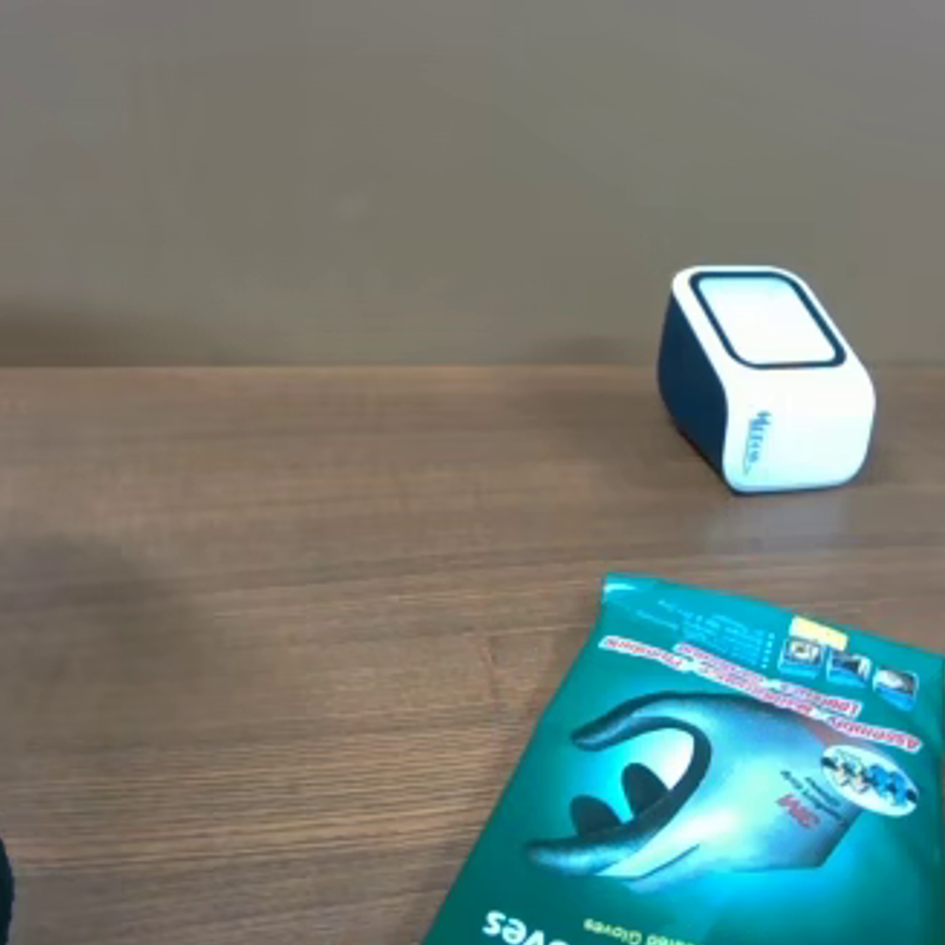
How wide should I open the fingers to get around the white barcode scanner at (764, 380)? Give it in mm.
Close to 114mm.
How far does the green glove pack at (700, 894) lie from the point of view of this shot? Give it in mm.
About 259mm from the camera.
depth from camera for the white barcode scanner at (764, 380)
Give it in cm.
48cm or so.
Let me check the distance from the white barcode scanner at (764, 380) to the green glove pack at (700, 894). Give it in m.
Roughly 0.29m in a straight line.
